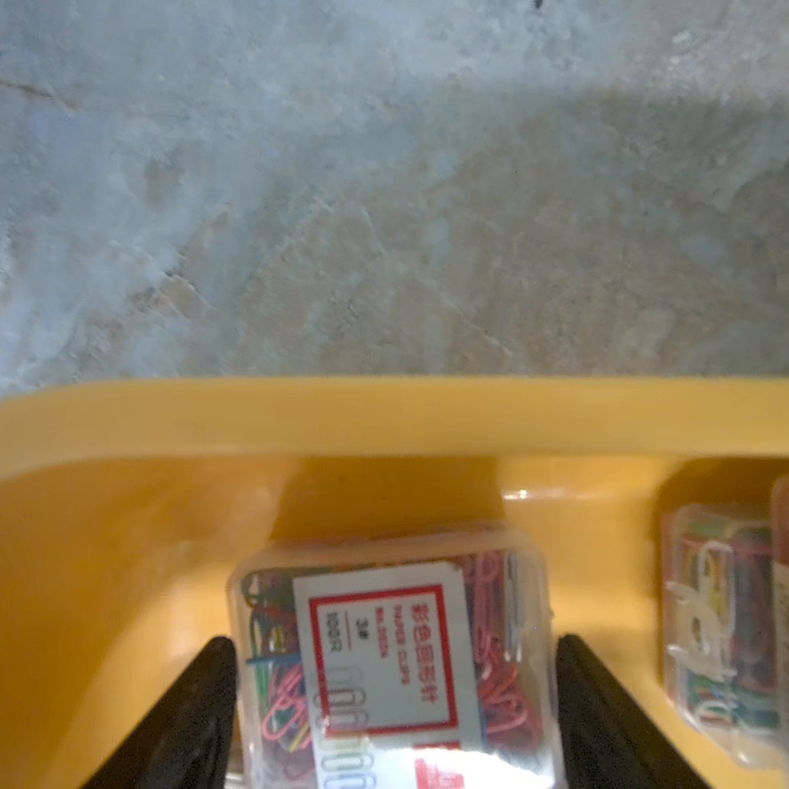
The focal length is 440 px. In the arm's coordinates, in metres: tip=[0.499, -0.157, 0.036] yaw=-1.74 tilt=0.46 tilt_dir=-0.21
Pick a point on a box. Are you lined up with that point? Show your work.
Box: pixel (390, 676)
Spot straight below the gripper: (395, 653)
Offset right in the image ≈ -0.001 m
Offset up in the image ≈ -0.002 m
Image right, in the arm's axes = (cos(yaw), sin(yaw)) = (cos(-1.74), sin(-1.74)) = (-0.168, -0.986)
Image up, in the arm's axes = (-sin(yaw), cos(yaw)) = (0.986, -0.168)
Move = offset right · image right + offset up · image up = -0.001 · (-0.168, -0.986) + (-0.002) · (0.986, -0.168) = (-0.002, 0.001) m
Target = tip + move = (0.499, -0.157) + (-0.002, 0.001) = (0.497, -0.156) m
Length of the move = √((-0.002)² + 0.001²) = 0.002 m
Lined up (within 0.02 m)? 0.002 < 0.02, so yes
